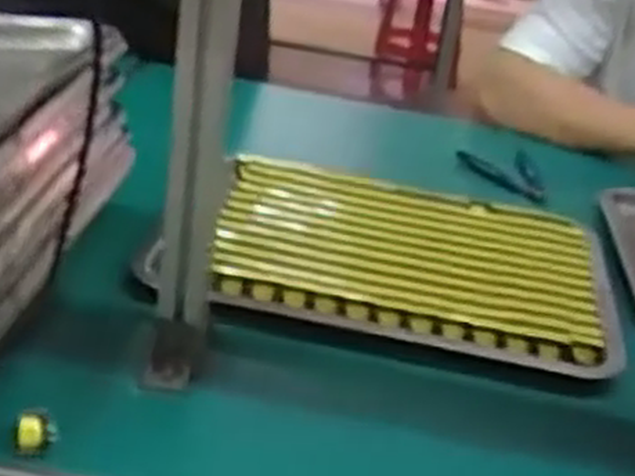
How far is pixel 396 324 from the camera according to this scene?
2.605 ft

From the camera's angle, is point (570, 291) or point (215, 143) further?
point (570, 291)

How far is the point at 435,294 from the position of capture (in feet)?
2.76

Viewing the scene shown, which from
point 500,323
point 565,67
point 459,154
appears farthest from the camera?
point 565,67

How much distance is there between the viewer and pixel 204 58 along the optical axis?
62.7 cm

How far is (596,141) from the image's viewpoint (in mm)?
1241

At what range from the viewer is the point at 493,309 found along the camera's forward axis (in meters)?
0.82

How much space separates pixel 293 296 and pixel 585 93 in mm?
613

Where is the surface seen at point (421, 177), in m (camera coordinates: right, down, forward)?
(0.125, -0.073, 1.233)

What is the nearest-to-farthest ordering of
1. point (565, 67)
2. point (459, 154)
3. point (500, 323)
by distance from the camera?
1. point (500, 323)
2. point (459, 154)
3. point (565, 67)

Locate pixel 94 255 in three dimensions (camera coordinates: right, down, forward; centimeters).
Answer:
(-19.0, 1.5, 87.2)

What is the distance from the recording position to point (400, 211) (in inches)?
38.48

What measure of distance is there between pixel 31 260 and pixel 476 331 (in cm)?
34.2

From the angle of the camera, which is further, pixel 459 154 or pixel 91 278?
pixel 459 154

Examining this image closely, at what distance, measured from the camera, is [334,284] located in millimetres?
821

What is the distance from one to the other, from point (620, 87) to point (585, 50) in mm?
96

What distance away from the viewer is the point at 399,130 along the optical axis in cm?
128.3

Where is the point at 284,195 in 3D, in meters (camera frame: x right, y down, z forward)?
(-0.031, -0.039, 0.948)

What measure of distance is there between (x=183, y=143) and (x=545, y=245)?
0.43m

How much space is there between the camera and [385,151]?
130.6 cm

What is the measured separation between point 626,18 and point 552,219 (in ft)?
1.56

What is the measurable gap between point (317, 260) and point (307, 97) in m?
0.60

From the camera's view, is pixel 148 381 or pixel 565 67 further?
pixel 565 67
